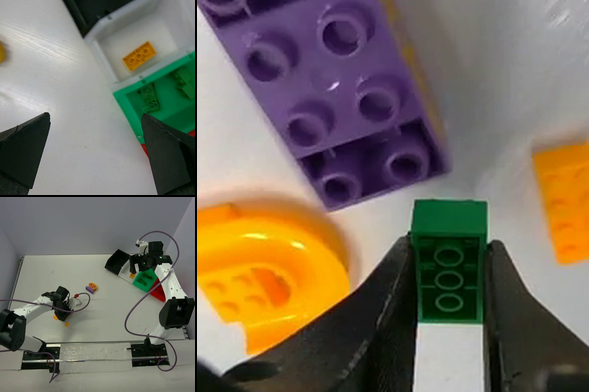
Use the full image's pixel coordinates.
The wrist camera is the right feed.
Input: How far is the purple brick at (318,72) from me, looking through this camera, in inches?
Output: 5.1 inches
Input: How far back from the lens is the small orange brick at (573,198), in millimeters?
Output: 159 millimeters
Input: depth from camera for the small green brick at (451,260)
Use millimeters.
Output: 136 millimeters
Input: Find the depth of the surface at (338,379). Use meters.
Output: 0.071 meters
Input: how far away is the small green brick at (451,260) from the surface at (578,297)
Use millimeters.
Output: 72 millimeters
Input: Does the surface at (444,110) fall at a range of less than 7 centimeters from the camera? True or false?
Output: false
